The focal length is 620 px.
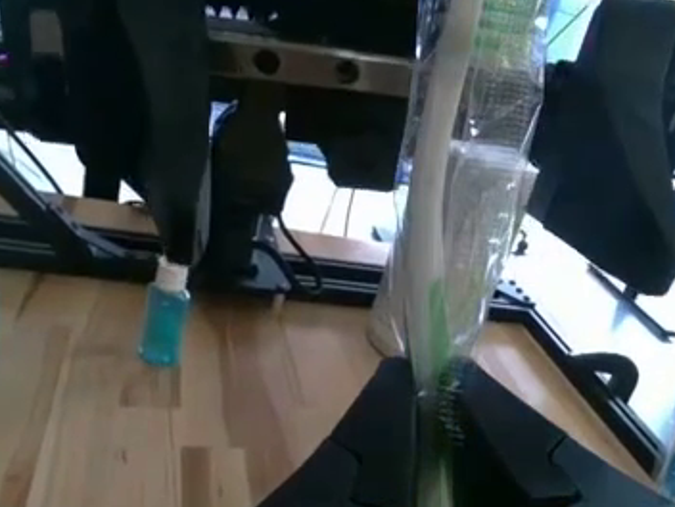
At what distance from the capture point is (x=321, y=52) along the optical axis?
15.6 cm

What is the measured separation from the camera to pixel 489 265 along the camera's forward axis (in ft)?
0.323

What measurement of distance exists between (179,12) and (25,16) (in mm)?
49

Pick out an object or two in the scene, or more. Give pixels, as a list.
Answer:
- wrapped green toothbrush (424, 417)

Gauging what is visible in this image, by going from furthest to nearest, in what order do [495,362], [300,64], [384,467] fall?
[495,362], [300,64], [384,467]

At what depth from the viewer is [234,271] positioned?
63.1 cm

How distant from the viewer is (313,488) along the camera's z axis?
0.061 m

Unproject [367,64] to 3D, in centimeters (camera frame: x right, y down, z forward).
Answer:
(0.8, -4.7, 15.7)

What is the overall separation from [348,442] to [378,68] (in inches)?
4.35

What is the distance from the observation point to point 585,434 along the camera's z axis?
0.569 m

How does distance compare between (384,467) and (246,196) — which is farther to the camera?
(246,196)

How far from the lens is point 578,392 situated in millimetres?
634

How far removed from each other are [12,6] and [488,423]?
5.57 inches

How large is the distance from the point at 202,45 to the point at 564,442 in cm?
9.6

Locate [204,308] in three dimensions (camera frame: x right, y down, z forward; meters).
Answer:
(-0.127, 0.053, 0.601)

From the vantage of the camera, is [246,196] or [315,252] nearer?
[246,196]

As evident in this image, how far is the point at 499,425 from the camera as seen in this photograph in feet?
0.247

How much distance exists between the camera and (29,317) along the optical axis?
523 millimetres
